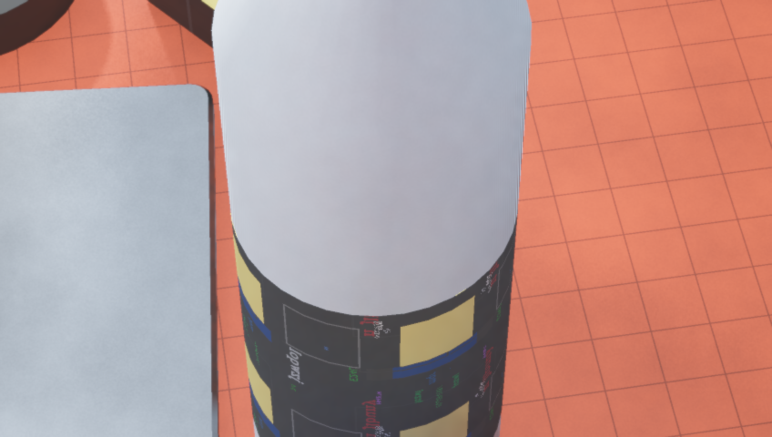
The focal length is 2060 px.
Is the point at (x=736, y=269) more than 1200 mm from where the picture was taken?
no
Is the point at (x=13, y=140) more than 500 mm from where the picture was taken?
yes
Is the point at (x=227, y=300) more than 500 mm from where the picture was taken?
yes
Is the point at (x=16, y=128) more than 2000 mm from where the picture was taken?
no
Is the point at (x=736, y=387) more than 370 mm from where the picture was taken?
yes
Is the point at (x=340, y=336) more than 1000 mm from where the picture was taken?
no
